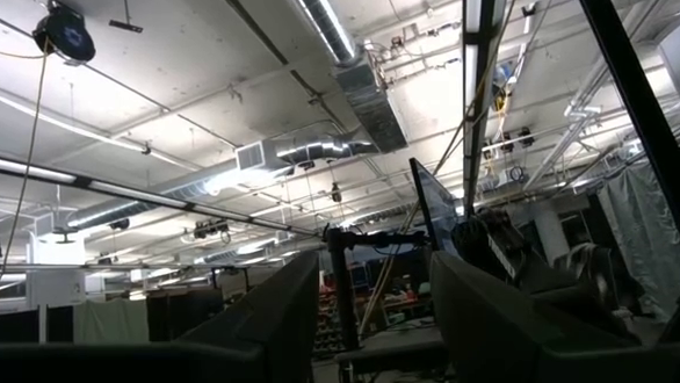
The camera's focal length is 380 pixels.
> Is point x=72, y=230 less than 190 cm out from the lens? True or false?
false
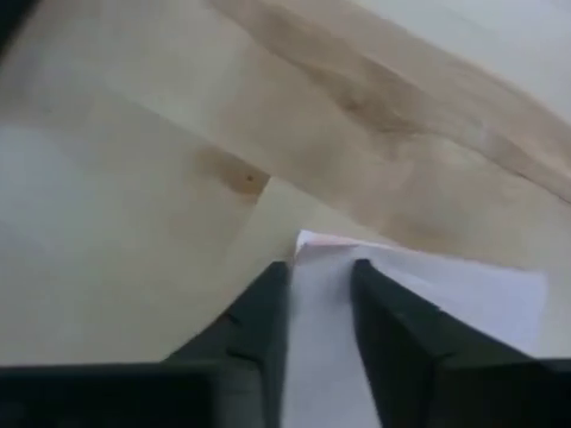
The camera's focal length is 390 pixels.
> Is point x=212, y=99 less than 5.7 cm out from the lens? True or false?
false
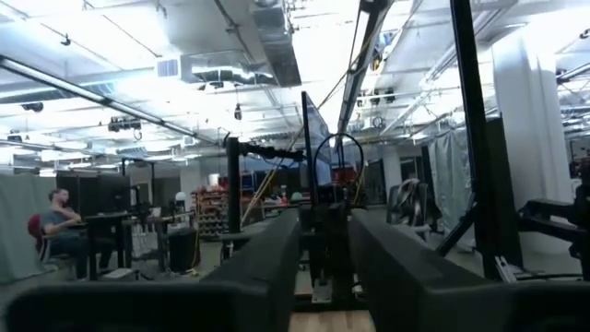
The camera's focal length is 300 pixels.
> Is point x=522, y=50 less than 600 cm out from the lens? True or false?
true
